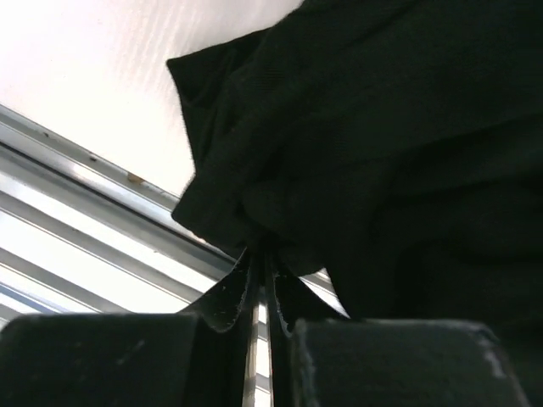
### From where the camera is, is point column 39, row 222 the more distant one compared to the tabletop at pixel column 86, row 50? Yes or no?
yes

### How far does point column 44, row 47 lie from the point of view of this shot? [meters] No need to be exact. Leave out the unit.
0.14

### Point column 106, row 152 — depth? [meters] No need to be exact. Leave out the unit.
0.15

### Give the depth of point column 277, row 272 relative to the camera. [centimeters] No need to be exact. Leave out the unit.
11

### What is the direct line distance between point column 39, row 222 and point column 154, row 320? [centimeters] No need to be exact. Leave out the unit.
17

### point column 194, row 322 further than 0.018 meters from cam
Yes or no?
yes

